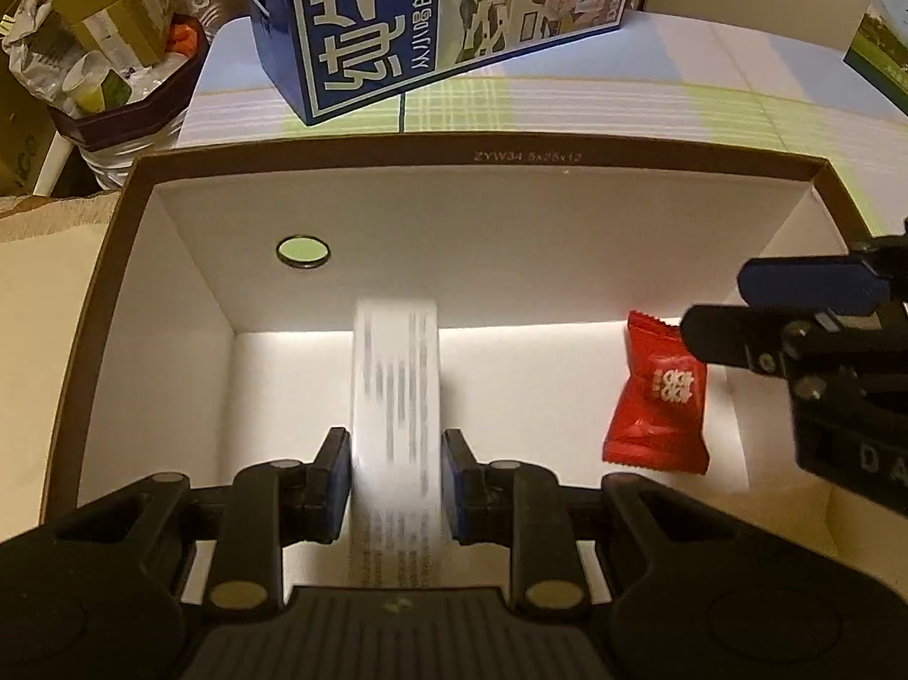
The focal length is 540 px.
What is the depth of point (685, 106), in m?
0.326
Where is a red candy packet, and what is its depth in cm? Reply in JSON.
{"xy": [658, 408], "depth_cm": 20.2}
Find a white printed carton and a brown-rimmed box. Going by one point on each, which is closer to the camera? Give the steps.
White printed carton: at (397, 400), depth ≈ 12.4 cm
Brown-rimmed box: at (483, 158), depth ≈ 15.4 cm
Comparison: 12.4 < 15.4
Answer: white printed carton
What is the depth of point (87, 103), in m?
0.684
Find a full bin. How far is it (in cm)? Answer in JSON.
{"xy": [120, 90], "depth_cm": 70.0}
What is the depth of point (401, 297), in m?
0.219
